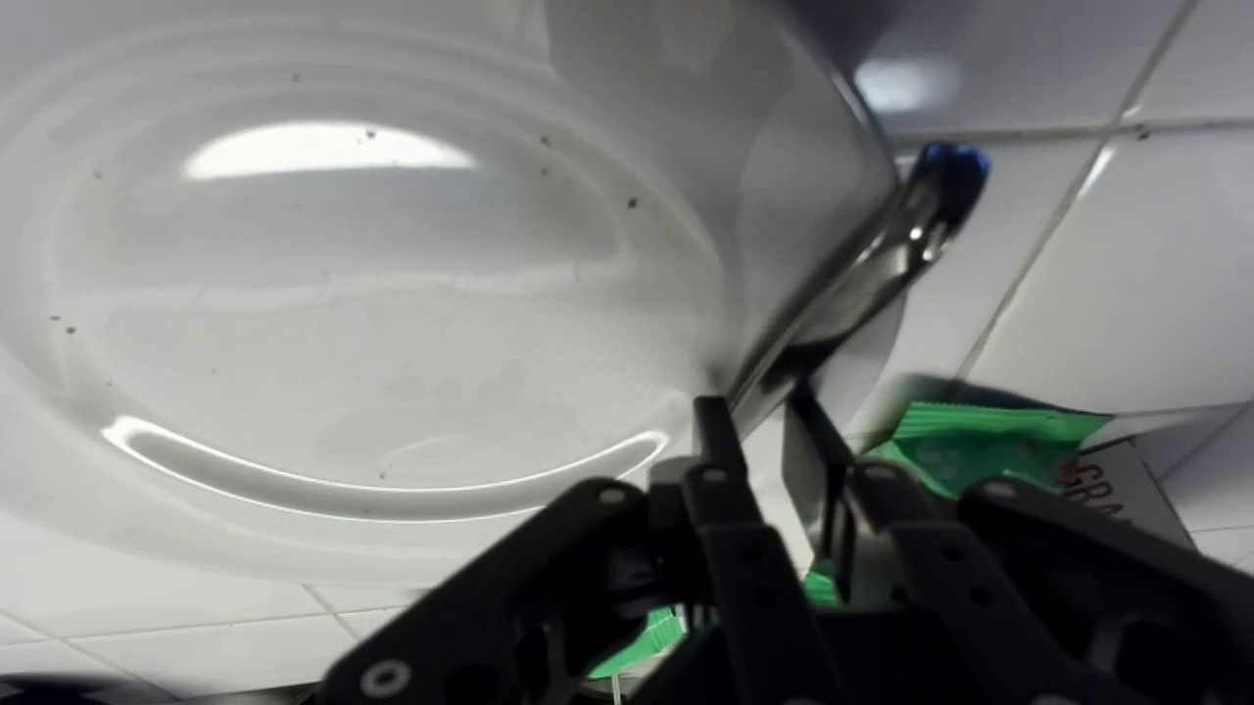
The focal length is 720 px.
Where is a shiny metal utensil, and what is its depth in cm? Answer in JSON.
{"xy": [890, 251], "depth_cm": 13.4}
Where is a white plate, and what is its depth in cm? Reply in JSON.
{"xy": [411, 231], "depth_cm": 13.8}
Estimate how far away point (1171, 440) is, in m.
0.247
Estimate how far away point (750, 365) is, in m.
0.167
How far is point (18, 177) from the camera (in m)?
0.115
